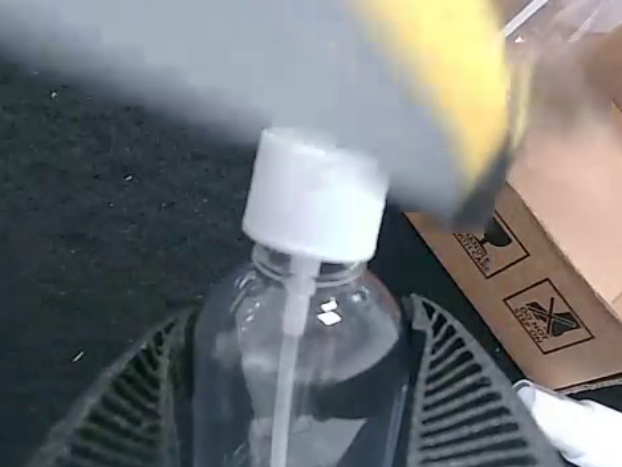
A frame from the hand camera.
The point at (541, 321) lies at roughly 0.198 m from the camera.
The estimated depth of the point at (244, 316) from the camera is 0.113 m.
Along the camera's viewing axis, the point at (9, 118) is 0.191 m out.
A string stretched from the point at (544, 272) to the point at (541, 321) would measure 0.020 m.
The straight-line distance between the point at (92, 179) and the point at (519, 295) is 0.144 m.
